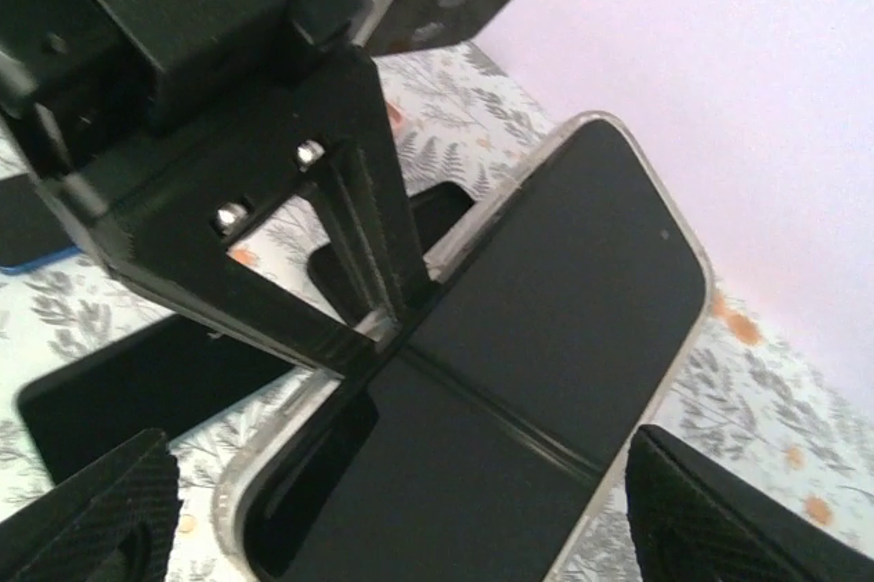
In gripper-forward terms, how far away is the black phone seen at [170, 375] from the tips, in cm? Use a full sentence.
The axial distance from the jaws to the black phone seen at [170, 375] is 20.4 cm.
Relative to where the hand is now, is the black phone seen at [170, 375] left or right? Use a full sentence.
The black phone seen at [170, 375] lies to the gripper's left.
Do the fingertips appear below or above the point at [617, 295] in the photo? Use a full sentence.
The fingertips appear below the point at [617, 295] in the photo.
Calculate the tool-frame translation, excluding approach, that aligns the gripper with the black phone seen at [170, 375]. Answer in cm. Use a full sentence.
To center the black phone seen at [170, 375] on the tool axis, the gripper moves 13.7 cm to the left and 13.7 cm down.
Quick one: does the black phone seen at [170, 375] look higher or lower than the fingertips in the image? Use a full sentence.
The black phone seen at [170, 375] is higher in the image.
